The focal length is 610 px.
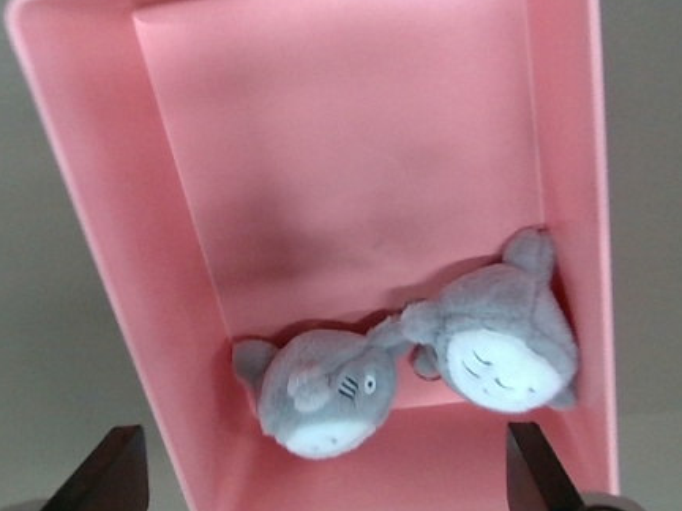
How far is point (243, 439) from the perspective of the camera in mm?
437

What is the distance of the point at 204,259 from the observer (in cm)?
40.7

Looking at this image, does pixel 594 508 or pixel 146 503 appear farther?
pixel 146 503

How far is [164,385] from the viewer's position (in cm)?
34.9

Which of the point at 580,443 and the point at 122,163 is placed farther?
the point at 580,443

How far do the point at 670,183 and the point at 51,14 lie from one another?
0.344 m

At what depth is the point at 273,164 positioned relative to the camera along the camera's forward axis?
14.70 inches

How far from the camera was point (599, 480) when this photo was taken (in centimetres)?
34.8

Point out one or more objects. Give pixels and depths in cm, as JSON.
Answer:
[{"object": "pink bin", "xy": [363, 115], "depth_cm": 35.4}]

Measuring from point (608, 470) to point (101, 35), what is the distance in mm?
354

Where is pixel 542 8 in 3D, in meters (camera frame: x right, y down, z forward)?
(0.100, -0.123, 0.291)

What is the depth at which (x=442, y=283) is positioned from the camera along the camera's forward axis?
0.398m

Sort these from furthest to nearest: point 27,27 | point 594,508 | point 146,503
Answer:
point 27,27, point 146,503, point 594,508

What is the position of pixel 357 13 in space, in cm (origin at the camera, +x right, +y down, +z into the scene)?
(0.9, -13.4, 32.9)

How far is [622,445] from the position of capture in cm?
44.2

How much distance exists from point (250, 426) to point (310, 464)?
57mm

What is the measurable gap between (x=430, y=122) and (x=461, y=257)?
0.091 metres

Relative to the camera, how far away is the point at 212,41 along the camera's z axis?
344 mm
